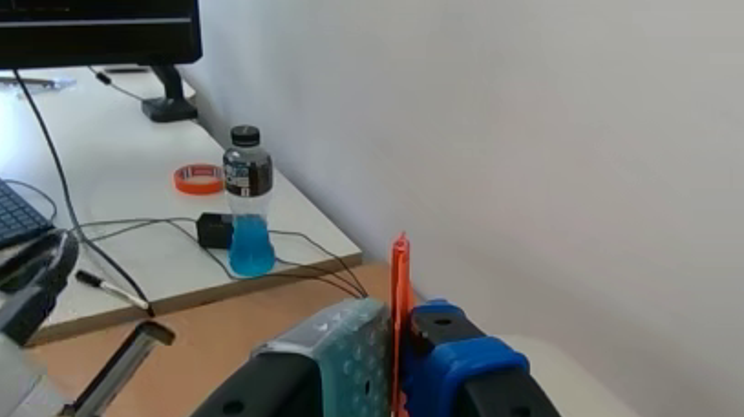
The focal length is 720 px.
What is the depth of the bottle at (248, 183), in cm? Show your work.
Real size ≈ 22.8 cm
Edges: (247, 126), (250, 276)
Size in pixels = √((250 − 247)² + (276 − 126)²) = 150 px
Depth = focal length × real size / size in pixels = 720 × 22.8 / 150 = 109.4 cm
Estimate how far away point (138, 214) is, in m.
1.201
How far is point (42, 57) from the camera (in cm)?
124.1
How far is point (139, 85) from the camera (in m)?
1.694
